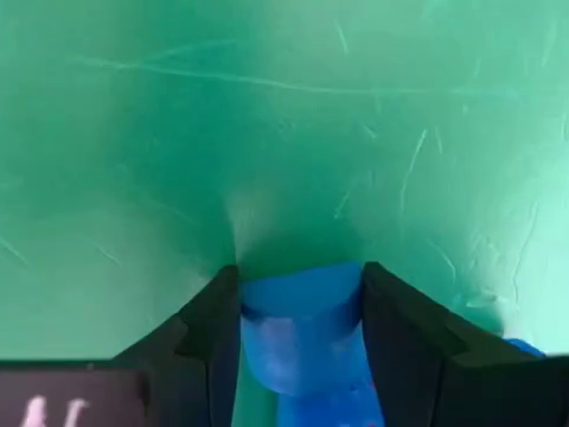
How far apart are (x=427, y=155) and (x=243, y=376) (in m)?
0.087

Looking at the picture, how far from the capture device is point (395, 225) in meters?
0.107

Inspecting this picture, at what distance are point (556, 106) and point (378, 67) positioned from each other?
4.9 cm

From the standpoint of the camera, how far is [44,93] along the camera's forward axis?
72mm

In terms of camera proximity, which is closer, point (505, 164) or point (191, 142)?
point (191, 142)

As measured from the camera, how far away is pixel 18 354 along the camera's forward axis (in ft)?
0.332

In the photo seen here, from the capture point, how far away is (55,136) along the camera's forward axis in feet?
0.251

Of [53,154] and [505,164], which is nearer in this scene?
[53,154]

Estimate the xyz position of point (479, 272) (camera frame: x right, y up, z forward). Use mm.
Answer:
(60, -18, 122)

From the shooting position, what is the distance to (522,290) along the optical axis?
13.0 centimetres

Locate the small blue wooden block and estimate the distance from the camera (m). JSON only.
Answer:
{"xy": [304, 338], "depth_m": 0.099}

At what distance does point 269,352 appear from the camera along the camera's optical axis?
0.342ft

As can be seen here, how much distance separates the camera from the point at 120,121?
7.8 cm

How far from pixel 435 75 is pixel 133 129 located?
0.068m

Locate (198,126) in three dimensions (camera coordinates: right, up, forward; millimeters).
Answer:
(-19, 19, 82)

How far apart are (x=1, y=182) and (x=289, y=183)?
64 millimetres

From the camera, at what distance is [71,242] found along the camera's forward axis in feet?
0.290

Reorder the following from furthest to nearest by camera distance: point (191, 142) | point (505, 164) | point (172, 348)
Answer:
point (505, 164) > point (191, 142) > point (172, 348)
